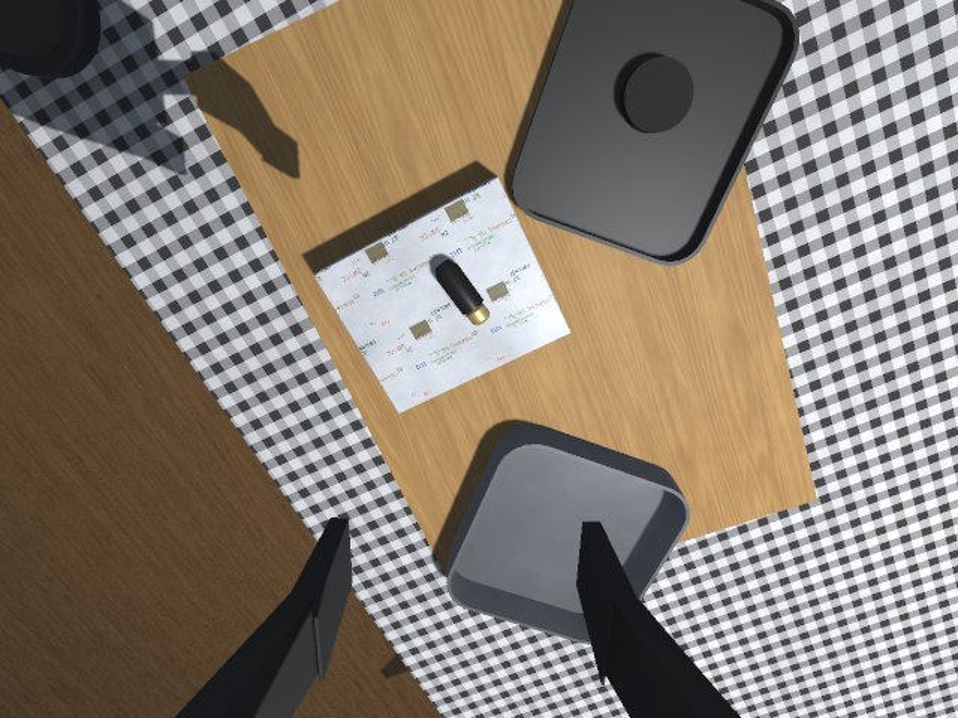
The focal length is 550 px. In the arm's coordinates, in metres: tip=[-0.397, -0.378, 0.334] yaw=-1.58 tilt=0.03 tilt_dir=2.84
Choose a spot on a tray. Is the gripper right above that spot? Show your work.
Tray: pixel (660, 171)
Spot straight below the gripper: (473, 297)
Offset right in the image ~ 0.149 m
Offset up in the image ~ 0.094 m
Image right, in the arm's axes = (cos(yaw), sin(yaw)) = (cos(-1.58), sin(-1.58)) = (-0.009, -1.000)
Image up, in the arm's axes = (-sin(yaw), cos(yaw)) = (1.000, -0.009)
Move = offset right * image right + offset up * image up = 0.149 * (-0.009, -1.000) + 0.094 * (1.000, -0.009) = (0.093, -0.150) m
Goal = tip + move = (-0.397, -0.378) + (0.093, -0.150) = (-0.304, -0.528) m
Length of the move = sqrt(0.093**2 + (-0.150)**2) = 0.176 m
Lined up (within 0.02 m)? 0.176 >= 0.02, so no
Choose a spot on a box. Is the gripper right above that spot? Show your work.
Box: pixel (421, 311)
Spot straight below the gripper: (473, 297)
Offset right in the image ~ -0.043 m
Offset up in the image ~ -0.018 m
Image right, in the arm's axes = (cos(yaw), sin(yaw)) = (cos(-1.58), sin(-1.58)) = (-0.009, -1.000)
Image up, in the arm's axes = (-sin(yaw), cos(yaw)) = (1.000, -0.009)
Move = offset right * image right + offset up * image up = -0.043 * (-0.009, -1.000) + (-0.018) * (1.000, -0.009) = (-0.018, 0.043) m
Goal = tip + move = (-0.397, -0.378) + (-0.018, 0.043) = (-0.415, -0.335) m
Length of the move = sqrt((-0.018)**2 + 0.043**2) = 0.047 m
Lined up (within 0.02 m)? 0.047 >= 0.02, so no
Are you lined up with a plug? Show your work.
Plug: pixel (461, 292)
Spot straight below the gripper: (473, 297)
Offset right in the image ~ -0.009 m
Offset up in the image ~ 0.004 m
Image right, in the arm's axes = (cos(yaw), sin(yaw)) = (cos(-1.58), sin(-1.58)) = (-0.009, -1.000)
Image up, in the arm's axes = (-sin(yaw), cos(yaw)) = (1.000, -0.009)
Move = offset right * image right + offset up * image up = -0.009 * (-0.009, -1.000) + 0.004 * (1.000, -0.009) = (0.004, 0.009) m
Goal = tip + move = (-0.397, -0.378) + (0.004, 0.009) = (-0.393, -0.369) m
Length of the move = sqrt(0.004**2 + 0.009**2) = 0.010 m
Lined up (within 0.02 m)? 0.010 < 0.02, so yes
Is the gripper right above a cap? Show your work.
Cap: pixel (656, 94)
Spot straight below the gripper: (473, 297)
Offset right in the image ~ 0.133 m
Offset up in the image ~ 0.149 m
Image right, in the arm's axes = (cos(yaw), sin(yaw)) = (cos(-1.58), sin(-1.58)) = (-0.009, -1.000)
Image up, in the arm's axes = (-sin(yaw), cos(yaw)) = (1.000, -0.009)
Move = offset right * image right + offset up * image up = 0.133 * (-0.009, -1.000) + 0.149 * (1.000, -0.009) = (0.148, -0.134) m
Goal = tip + move = (-0.397, -0.378) + (0.148, -0.134) = (-0.249, -0.512) m
Length of the move = sqrt(0.148**2 + (-0.134)**2) = 0.200 m
Lined up (within 0.02 m)? 0.200 >= 0.02, so no
